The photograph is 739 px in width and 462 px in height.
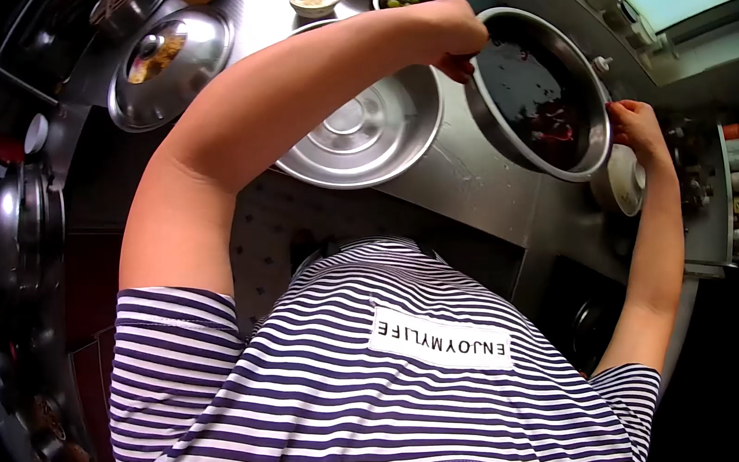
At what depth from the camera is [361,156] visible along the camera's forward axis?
46.9cm

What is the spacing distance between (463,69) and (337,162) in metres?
0.281

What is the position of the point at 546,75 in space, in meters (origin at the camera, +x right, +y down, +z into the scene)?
(0.246, -0.222, 0.298)

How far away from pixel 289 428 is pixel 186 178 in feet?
0.465

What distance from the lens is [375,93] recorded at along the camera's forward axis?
493 millimetres

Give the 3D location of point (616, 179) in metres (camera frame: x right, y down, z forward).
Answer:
(0.585, -0.128, 0.473)

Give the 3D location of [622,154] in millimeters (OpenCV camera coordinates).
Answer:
(630, -197, 476)

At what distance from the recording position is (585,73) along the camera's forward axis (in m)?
0.280

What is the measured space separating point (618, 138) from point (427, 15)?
0.332 metres

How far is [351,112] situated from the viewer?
485mm

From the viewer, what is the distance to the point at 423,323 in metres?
0.223

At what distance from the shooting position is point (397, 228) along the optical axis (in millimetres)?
1293

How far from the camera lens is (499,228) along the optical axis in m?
0.538

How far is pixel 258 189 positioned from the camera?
127.7 cm

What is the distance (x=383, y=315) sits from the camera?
212 mm

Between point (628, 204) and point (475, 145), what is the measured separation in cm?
44.2

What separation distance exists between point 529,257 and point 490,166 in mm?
218

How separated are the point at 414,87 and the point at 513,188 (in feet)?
0.958
